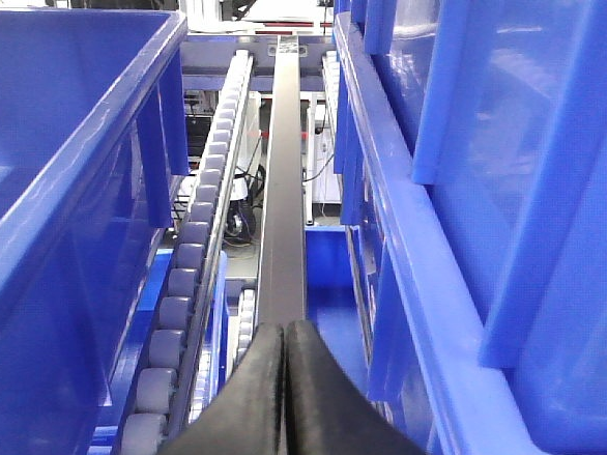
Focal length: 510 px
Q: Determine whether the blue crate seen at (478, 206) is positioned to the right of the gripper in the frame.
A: Yep.
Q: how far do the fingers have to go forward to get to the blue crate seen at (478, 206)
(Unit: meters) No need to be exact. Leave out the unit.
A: 0.06
